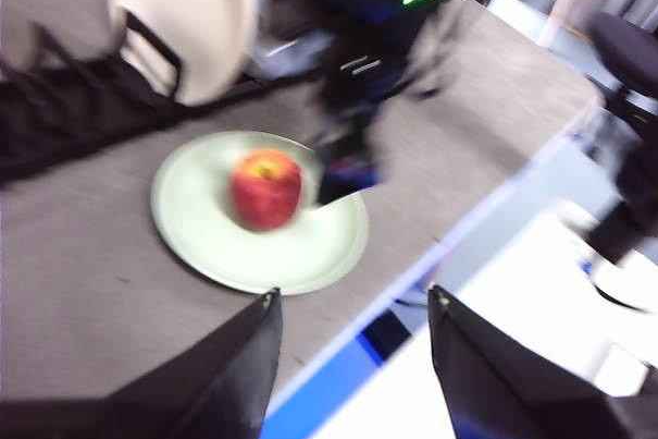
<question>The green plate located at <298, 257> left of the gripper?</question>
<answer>Yes.</answer>
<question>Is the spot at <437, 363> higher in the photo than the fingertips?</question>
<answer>No.</answer>
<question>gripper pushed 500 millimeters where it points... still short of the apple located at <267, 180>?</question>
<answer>No.</answer>
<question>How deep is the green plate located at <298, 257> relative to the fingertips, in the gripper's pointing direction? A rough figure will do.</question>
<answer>Approximately 12 inches.</answer>
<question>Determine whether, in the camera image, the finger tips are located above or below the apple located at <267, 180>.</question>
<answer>Below.</answer>
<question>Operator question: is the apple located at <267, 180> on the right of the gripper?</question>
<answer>No.</answer>
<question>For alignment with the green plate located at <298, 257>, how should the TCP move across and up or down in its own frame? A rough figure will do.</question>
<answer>Left 2 inches; down 6 inches.</answer>
